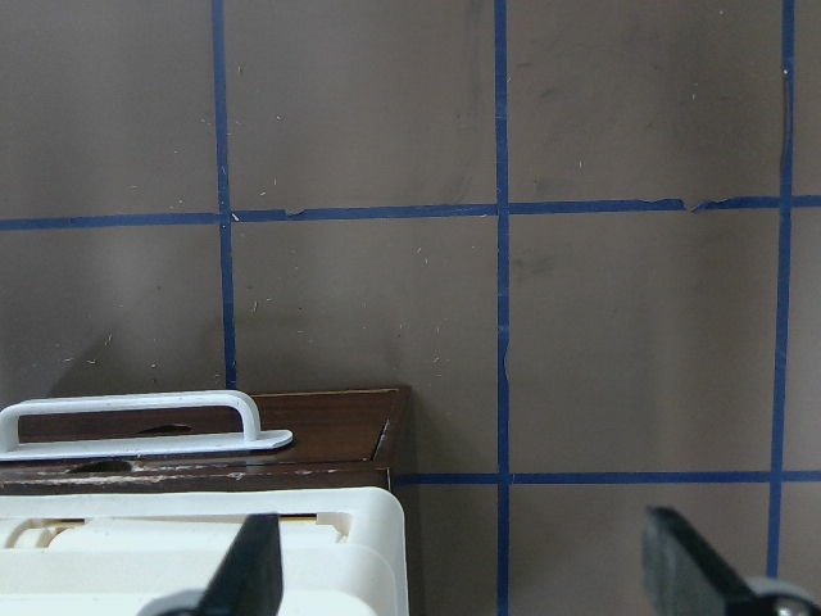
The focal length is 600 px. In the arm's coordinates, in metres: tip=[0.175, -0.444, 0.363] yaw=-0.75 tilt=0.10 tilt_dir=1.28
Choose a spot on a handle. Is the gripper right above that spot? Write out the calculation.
Handle: at (254, 439)
Spot straight below the gripper: (449, 368)
Gap right in the picture ≈ -0.133 m
Gap up in the picture ≈ -0.030 m
Picture right, in the arm's axes = (cos(yaw), sin(yaw)) = (cos(-0.75), sin(-0.75)) = (0.732, -0.682)
Picture up, in the arm's axes = (-sin(yaw), cos(yaw)) = (0.682, 0.732)
Move = gap right × picture right + gap up × picture up = -0.133 × (0.732, -0.682) + (-0.030) × (0.682, 0.732) = (-0.118, 0.069) m
Goal = tip + move = (0.175, -0.444) + (-0.118, 0.069) = (0.057, -0.375) m
Distance to move = √((-0.118)² + 0.069²) = 0.137 m
Lined up (within 0.02 m)? 0.137 ≥ 0.02, so no
